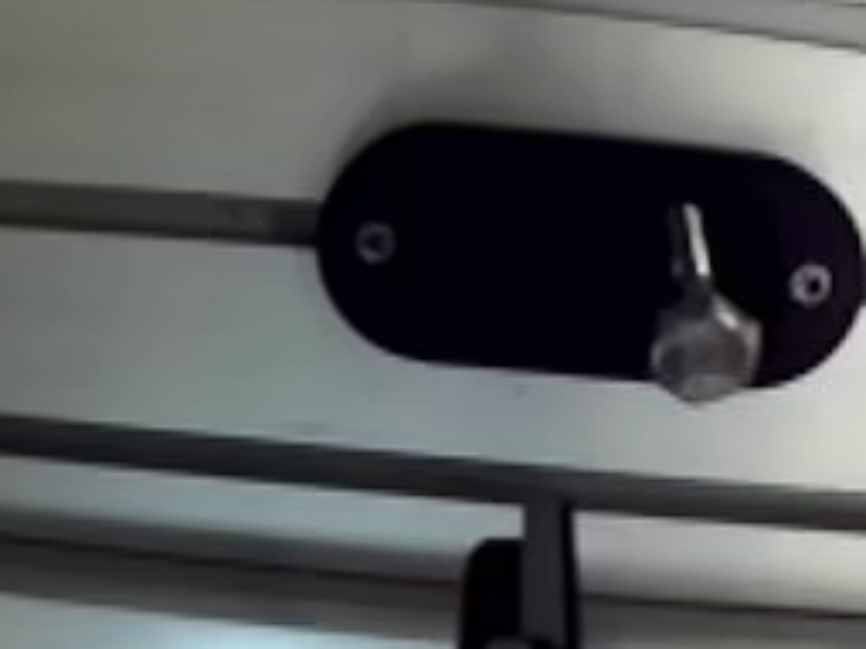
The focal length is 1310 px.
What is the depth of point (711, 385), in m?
0.203
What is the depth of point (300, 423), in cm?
26.0
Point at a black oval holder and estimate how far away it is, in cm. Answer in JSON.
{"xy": [497, 229], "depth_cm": 23.6}
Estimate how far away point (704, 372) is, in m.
0.202
